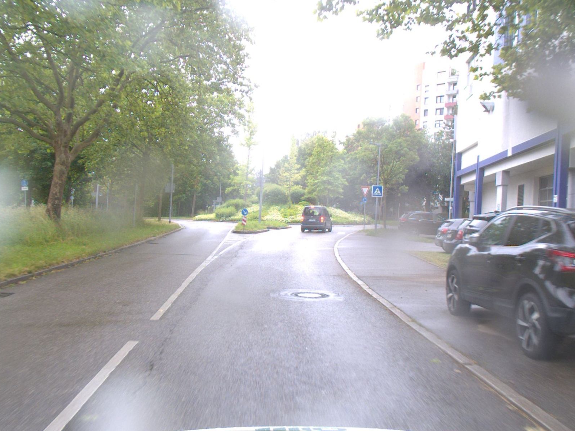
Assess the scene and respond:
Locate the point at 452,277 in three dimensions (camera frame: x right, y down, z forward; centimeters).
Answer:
(262, 93, 932)

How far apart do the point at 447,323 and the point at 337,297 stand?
311cm

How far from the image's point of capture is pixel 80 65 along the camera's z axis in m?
14.3

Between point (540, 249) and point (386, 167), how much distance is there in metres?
34.5

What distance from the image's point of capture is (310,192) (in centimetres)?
7044

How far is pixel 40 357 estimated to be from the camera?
5.91 m

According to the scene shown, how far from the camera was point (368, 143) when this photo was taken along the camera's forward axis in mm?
47676

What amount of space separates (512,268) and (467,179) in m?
39.5

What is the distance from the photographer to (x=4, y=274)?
38.2ft

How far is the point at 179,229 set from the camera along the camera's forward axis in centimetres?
3803

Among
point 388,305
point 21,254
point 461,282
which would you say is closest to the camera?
point 461,282

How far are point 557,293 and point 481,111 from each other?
3574 centimetres

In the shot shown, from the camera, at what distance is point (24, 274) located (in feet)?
40.5

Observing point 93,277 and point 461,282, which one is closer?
point 461,282

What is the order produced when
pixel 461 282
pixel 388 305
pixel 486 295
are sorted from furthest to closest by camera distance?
pixel 388 305
pixel 461 282
pixel 486 295

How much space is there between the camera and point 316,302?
10.1 meters

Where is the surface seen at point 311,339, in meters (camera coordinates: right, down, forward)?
(0.30, 1.46, 7.19)

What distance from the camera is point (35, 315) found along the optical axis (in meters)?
8.27

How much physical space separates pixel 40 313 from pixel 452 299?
6287 mm

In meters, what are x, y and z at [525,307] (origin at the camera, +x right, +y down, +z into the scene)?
(2.40, 0.88, 5.93)

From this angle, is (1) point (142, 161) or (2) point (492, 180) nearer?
(1) point (142, 161)

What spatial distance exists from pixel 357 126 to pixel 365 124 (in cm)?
840
